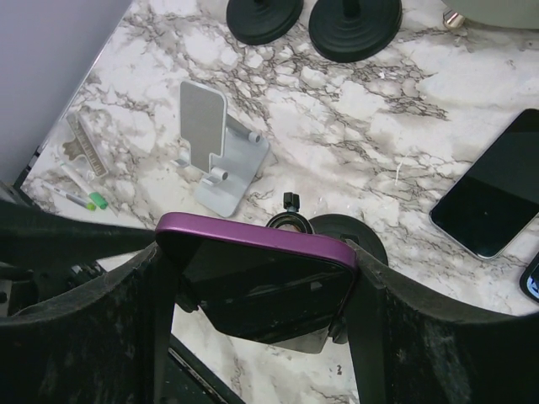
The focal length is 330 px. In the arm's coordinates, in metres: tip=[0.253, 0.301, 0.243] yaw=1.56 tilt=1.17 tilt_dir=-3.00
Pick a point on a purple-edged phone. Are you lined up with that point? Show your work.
Purple-edged phone: at (268, 285)
Spot straight below the gripper: (259, 247)
Error right in the image ≈ 0.009 m
Error up in the image ≈ -0.018 m
Image right, in the arm's axes = (cos(yaw), sin(yaw)) = (cos(1.56), sin(1.56)) = (0.011, 1.000)
Image up, in the arm's axes = (-sin(yaw), cos(yaw)) = (-1.000, 0.011)
Move = error right × image right + error up × image up = 0.009 × (0.011, 1.000) + (-0.018) × (-1.000, 0.011) = (0.018, 0.009) m
Target = tip + move = (0.253, 0.301) + (0.018, 0.009) = (0.271, 0.310) m
Distance to move = √(0.018² + 0.009²) = 0.02012 m
Lined up (within 0.02 m)? 0.02012 ≥ 0.02, so no
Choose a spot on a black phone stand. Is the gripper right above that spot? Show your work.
Black phone stand: at (257, 21)
Spot straight below the gripper: (259, 247)
Error right in the image ≈ -0.083 m
Error up in the image ≈ 0.338 m
Image right, in the arm's axes = (cos(yaw), sin(yaw)) = (cos(1.56), sin(1.56)) = (0.011, 1.000)
Image up, in the arm's axes = (-sin(yaw), cos(yaw)) = (-1.000, 0.011)
Move = error right × image right + error up × image up = -0.083 × (0.011, 1.000) + 0.338 × (-1.000, 0.011) = (-0.339, -0.079) m
Target = tip + move = (0.253, 0.301) + (-0.339, -0.079) = (-0.086, 0.222) m
Distance to move = √((-0.339)² + (-0.079)²) = 0.348 m
Lined up (within 0.02 m)? 0.348 ≥ 0.02, so no
